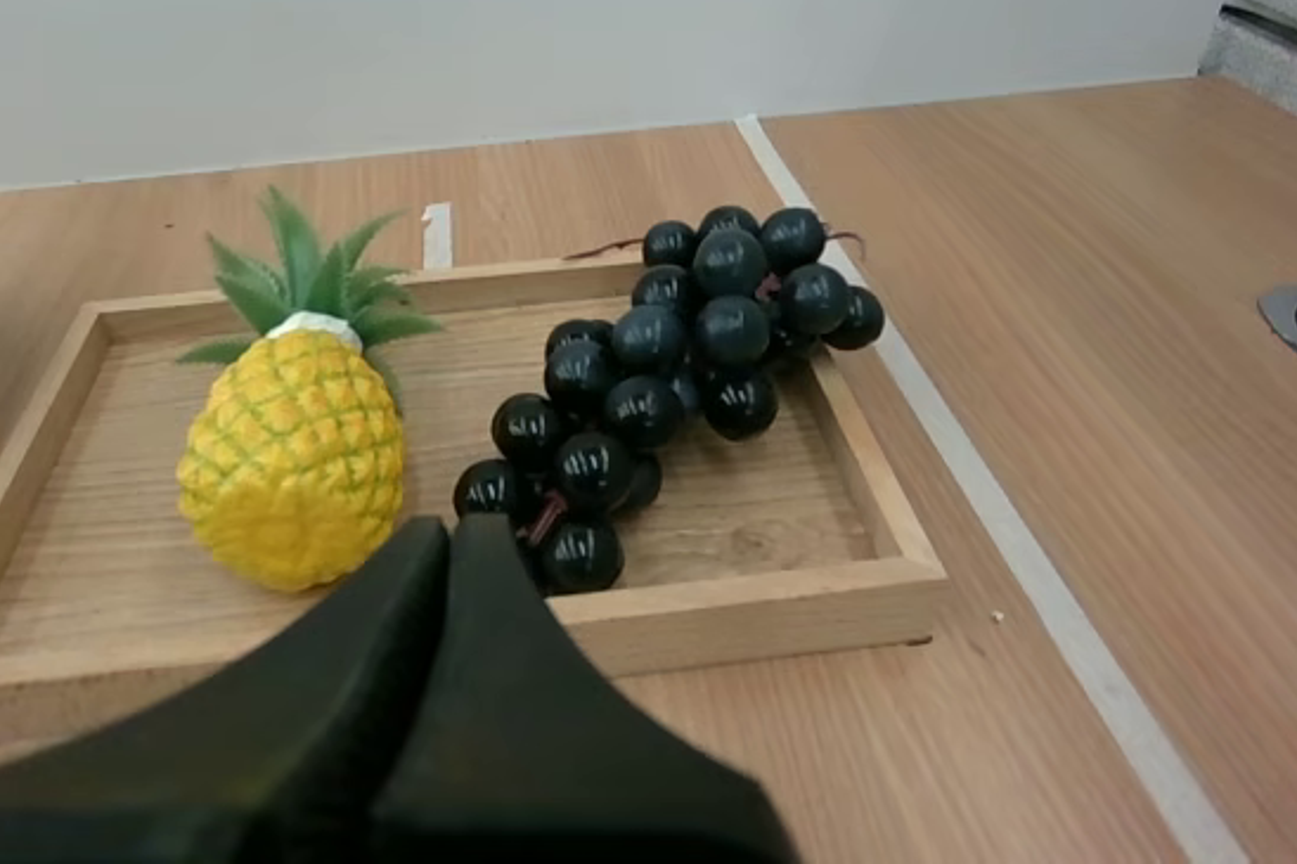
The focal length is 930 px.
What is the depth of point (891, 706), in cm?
22.1
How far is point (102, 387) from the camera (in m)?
0.328
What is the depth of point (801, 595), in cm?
22.1
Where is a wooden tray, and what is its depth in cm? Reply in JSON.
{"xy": [72, 604], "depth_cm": 25.3}
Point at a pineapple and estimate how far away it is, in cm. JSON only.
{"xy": [287, 474], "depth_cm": 21.9}
